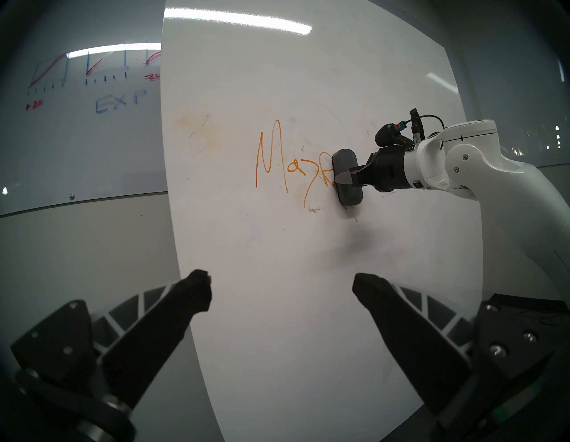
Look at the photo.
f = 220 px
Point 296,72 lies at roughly 17.6 inches from the camera.
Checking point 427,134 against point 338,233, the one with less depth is point 338,233.
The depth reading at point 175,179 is 13.3 inches.
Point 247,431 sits 14.4 inches from the camera.
